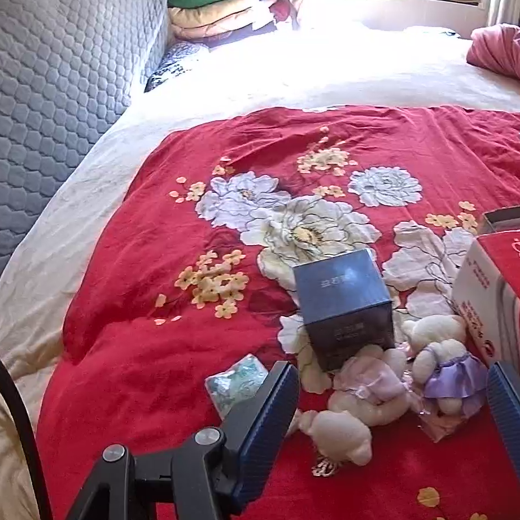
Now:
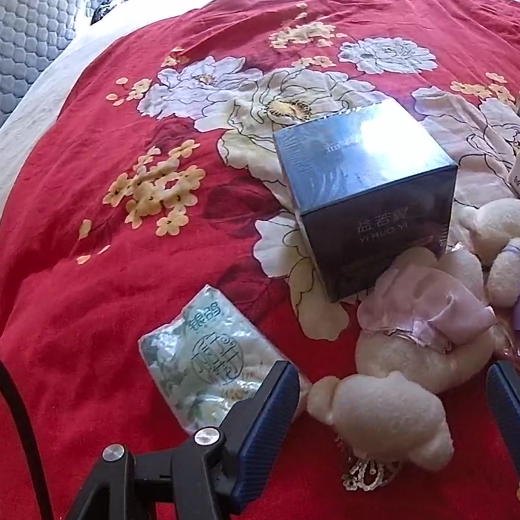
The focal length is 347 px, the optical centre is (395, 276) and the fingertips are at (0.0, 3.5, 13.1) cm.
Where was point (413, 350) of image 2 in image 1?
[356, 400]
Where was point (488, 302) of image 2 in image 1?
[410, 379]
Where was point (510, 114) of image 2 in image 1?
[468, 241]
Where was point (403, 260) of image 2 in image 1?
[361, 352]
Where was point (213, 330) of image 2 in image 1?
[251, 379]
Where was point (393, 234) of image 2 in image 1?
[358, 336]
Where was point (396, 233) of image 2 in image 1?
[359, 336]
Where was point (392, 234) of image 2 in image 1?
[357, 336]
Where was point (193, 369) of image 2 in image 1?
[238, 398]
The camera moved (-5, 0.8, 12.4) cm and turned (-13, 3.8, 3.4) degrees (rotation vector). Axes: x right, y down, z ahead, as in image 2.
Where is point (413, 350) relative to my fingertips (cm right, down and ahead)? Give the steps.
Match in image 1: (356, 400)
Lens distortion: small
Corrected for the turn = (356, 400) rotated by (13, -3.8, -3.4) degrees = (340, 320)
Parallax in x = 340 - 413 = -73 px
Pixels from centre = 340 - 395 = -55 px
Depth = (focal length · move right - pixels from centre · move ahead) / parallax = (347 · (-5) - (-55) · 12.4) / (-73) = (-1735 - (-682)) / (-73) = -1053 / (-73) = 14.4 cm
Right of the camera = (x - centre x) · depth / focal length = (413 - 395) · 14.4 / 347 = 0.7 cm
Down from the camera = (y - centre y) · depth / focal length = (350 - 276) · 14.4 / 347 = 3.1 cm
From the fingertips = (right, down, depth) - fingertips = (0.7, 3.1, 14.4) - (0.0, 3.5, 13.1) = (0.7, -0.4, 1.3) cm
Between the fingers? maybe
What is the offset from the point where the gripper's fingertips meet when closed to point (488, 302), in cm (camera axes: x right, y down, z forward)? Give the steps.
Match in image 1: (410, 379)
Lens distortion: small
Corrected for the turn = (410, 379) rotated by (13, -3.8, -3.4) degrees = (390, 297)
Parallax in x = 390 - 488 = -98 px
Pixels from centre = 390 - 395 = -5 px
Depth = (focal length · move right - pixels from centre · move ahead) / parallax = (347 · (-5) - (-5) · 12.4) / (-98) = (-1735 - (-62)) / (-98) = -1673 / (-98) = 17.1 cm
Right of the camera ≈ 4.7 cm
Down from the camera ≈ 1.4 cm
From the fingertips = (right, down, depth) - fingertips = (4.7, 1.4, 17.1) - (0.0, 3.5, 13.1) = (4.7, -2.1, 4.0) cm
Between the fingers? no
